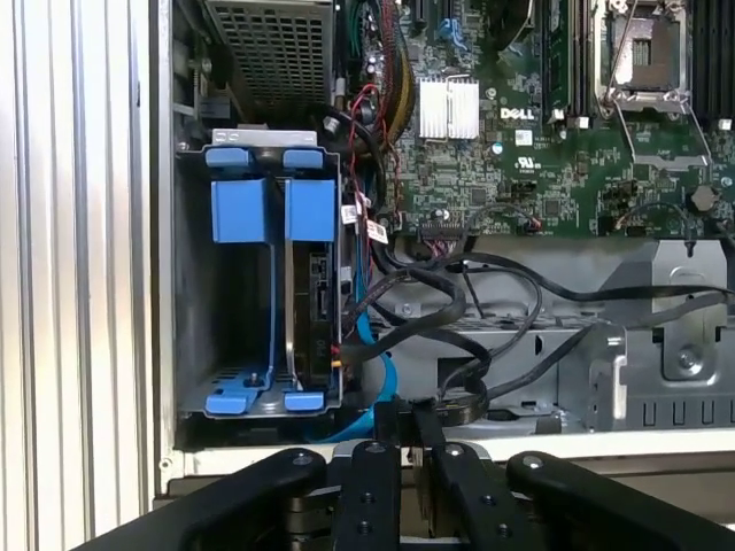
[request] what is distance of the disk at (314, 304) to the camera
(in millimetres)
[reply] About 202 mm
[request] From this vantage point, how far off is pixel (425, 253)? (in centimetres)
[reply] About 34.2 cm
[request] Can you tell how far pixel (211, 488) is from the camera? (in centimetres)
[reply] About 9.1 cm
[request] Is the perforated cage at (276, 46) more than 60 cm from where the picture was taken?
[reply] No
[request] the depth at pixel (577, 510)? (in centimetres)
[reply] About 8.6 cm
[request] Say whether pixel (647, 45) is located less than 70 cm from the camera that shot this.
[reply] Yes
